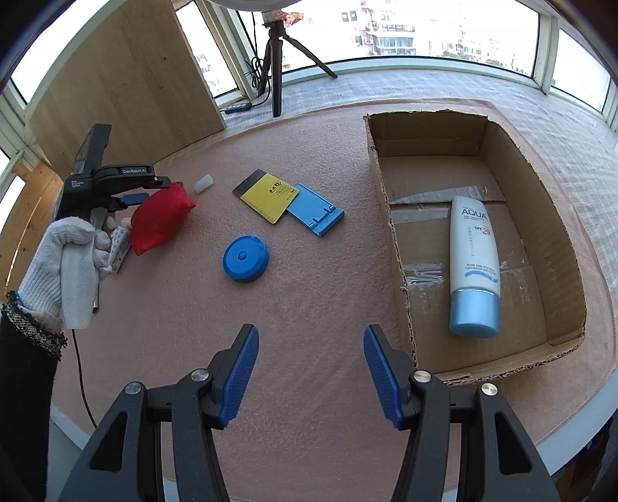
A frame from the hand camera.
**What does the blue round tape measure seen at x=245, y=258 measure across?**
About 1.9 in.

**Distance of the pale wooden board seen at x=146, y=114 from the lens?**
About 13.0 in.

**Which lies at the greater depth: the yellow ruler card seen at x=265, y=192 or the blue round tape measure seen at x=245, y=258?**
The yellow ruler card.

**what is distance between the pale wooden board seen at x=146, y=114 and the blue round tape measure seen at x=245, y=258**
About 16.7 in.

